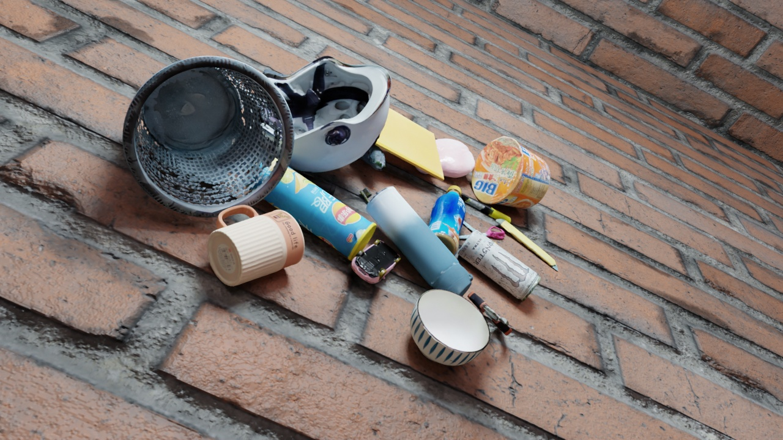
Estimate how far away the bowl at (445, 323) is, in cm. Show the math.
Edge pixels: (410, 330), (489, 330)
True span ~ 11.5 cm
Span in pixels = 489 - 410 = 79 px
Focal length ~ 560 px
Distance from the camera = focal length * true span / span in pixels = 560 * 11.5 / 79 = 81.5 cm
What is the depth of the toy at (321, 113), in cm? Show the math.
Edge pixels: (265, 75), (389, 76)
True span ~ 25.7 cm
Span in pixels = sqrt((389 - 265)**2 + (76 - 75)**2) = 124 px
Distance from the camera = focal length * true span / span in pixels = 560 * 25.7 / 124 = 116.1 cm
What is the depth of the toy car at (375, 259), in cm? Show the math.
Edge pixels: (389, 246), (360, 277)
True span ~ 6.8 cm
Span in pixels = sqrt((389 - 360)**2 + (277 - 246)**2) = 42 px
Distance from the camera = focal length * true span / span in pixels = 560 * 6.8 / 42 = 90.7 cm
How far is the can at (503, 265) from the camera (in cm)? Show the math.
Edge pixels: (463, 236), (534, 288)
True span ~ 15.9 cm
Span in pixels = sqrt((534 - 463)**2 + (288 - 236)**2) = 88 px
Distance from the camera = focal length * true span / span in pixels = 560 * 15.9 / 88 = 101.2 cm
